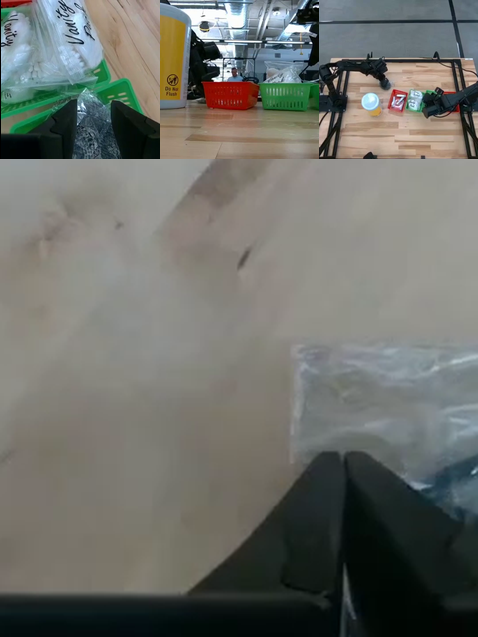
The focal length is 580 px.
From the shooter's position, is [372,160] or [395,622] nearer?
[395,622]

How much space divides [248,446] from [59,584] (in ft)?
0.139

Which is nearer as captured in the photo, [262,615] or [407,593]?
[262,615]

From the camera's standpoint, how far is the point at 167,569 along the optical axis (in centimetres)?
10.9

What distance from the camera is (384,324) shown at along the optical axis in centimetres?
11.0

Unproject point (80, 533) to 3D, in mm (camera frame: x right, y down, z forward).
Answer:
(-29, 25, 109)

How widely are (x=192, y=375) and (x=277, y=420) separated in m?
0.018

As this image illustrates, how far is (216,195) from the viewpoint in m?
0.110

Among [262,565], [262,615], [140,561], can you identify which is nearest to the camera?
[262,615]

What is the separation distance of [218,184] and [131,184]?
1.6 centimetres

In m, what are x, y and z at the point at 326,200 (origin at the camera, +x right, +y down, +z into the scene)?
(0.017, -0.039, 0.110)

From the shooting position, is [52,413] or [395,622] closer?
[395,622]

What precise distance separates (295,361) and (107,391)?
35 millimetres

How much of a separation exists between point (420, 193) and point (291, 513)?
7.1 cm

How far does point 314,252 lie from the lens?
110 mm

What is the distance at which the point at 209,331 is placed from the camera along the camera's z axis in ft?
0.360

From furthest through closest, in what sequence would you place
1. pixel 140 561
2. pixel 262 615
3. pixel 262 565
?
pixel 140 561 > pixel 262 565 > pixel 262 615

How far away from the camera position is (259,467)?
0.109 m

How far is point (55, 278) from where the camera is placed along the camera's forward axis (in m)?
0.110

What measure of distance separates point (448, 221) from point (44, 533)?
0.320 ft

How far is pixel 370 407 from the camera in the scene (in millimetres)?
110

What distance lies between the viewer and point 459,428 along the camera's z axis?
0.361 feet

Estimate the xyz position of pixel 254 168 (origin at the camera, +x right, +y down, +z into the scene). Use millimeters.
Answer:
(3, -45, 110)
